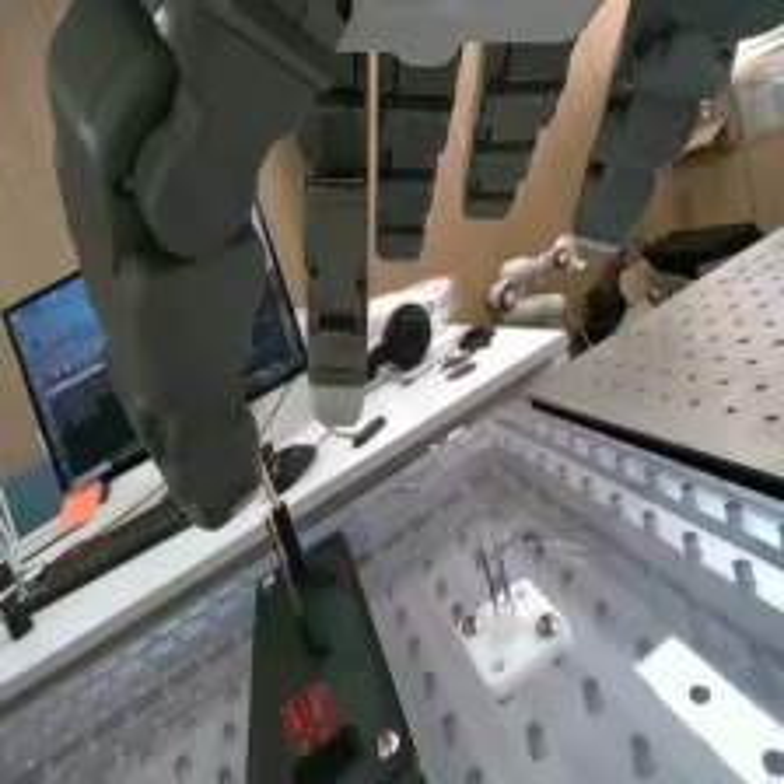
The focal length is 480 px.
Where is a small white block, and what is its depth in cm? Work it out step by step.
Location: (512, 642)
Edges: (474, 666), (550, 604)
Apparent span = √((550 - 474)² + (666 - 604)²) = 98 px
True span ≈ 3.9 cm
Depth = focal length × true span / apparent span = 480 × 3.9 / 98 = 19.1 cm
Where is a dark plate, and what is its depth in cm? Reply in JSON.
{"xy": [358, 614], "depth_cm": 26.7}
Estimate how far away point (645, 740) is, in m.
0.15
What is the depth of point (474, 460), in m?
0.38
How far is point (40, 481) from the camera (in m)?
2.23
